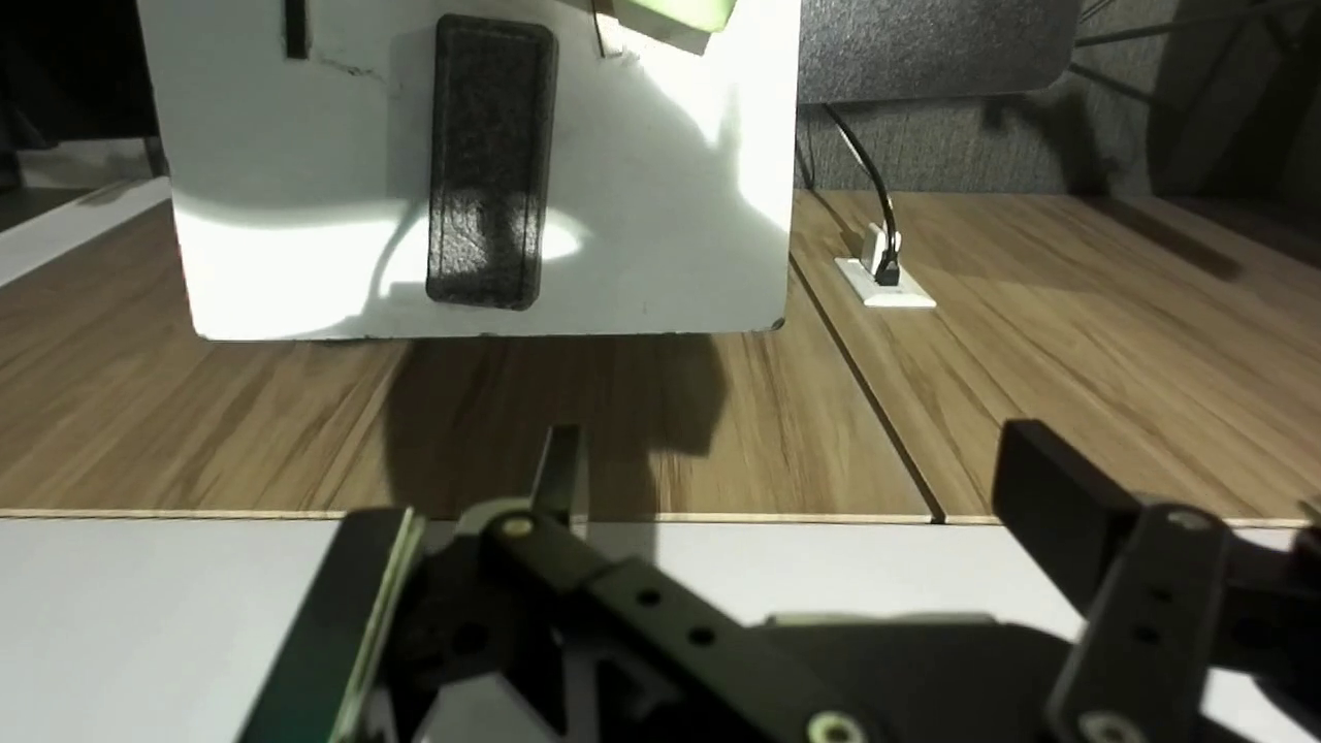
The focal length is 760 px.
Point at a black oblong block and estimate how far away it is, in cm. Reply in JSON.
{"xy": [489, 154], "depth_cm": 35.4}
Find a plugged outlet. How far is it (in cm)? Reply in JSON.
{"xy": [884, 280], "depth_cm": 91.3}
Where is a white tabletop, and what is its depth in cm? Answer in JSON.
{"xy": [152, 619], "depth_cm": 43.7}
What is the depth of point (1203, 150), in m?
1.275
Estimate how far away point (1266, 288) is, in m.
0.919
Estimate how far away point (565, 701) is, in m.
0.100
